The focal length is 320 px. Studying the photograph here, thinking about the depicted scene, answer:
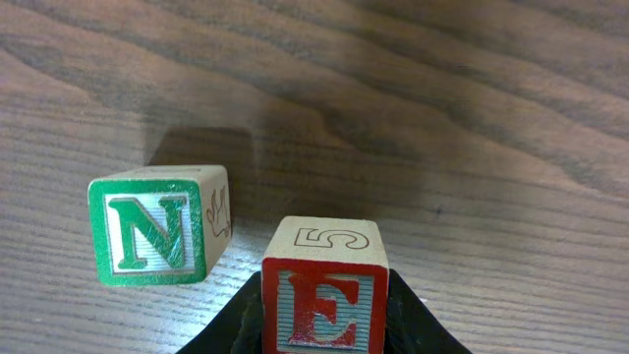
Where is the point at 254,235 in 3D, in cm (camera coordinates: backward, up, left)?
(-11.7, -2.1, 2.3)

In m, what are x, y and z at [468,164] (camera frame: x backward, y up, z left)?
(-0.116, 0.005, -0.055)

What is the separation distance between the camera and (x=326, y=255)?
0.08 meters

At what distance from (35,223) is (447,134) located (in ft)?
0.50

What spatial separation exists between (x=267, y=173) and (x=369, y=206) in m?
0.04

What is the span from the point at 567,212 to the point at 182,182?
0.14 metres

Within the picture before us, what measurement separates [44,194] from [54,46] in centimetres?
5.1

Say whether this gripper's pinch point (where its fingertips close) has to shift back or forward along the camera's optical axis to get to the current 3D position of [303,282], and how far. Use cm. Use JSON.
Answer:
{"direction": "back", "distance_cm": 2.1}

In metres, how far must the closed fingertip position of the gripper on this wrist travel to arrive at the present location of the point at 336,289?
0.02

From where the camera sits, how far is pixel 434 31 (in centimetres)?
10.9

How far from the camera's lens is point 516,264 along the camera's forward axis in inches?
4.85

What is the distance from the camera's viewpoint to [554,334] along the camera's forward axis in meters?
0.13

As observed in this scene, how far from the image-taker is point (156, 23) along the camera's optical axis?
0.10 m

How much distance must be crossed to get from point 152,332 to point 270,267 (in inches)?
3.16

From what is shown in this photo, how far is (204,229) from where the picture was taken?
0.09 m

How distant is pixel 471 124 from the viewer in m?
0.11

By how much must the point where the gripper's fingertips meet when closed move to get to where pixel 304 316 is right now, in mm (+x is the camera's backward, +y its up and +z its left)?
(21, 1, 2)

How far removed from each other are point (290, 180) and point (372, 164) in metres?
0.03

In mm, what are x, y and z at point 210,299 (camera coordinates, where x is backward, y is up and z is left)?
(-120, -46, 40)

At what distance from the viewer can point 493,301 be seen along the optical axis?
12.5 cm

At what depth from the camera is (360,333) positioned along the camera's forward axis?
0.07 m

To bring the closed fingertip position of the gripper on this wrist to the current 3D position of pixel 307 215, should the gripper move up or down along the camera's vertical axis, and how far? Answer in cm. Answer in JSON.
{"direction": "up", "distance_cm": 2.0}
